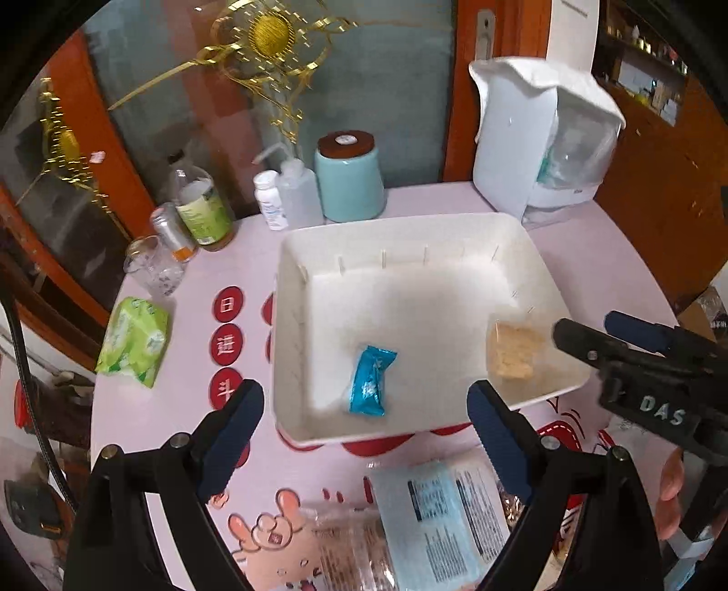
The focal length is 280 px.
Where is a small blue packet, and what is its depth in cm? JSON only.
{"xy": [367, 388], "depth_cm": 29.3}
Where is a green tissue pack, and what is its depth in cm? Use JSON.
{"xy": [135, 339], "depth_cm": 31.7}
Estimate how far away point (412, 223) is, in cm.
33.9
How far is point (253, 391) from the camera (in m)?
0.10
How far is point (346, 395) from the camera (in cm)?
31.0
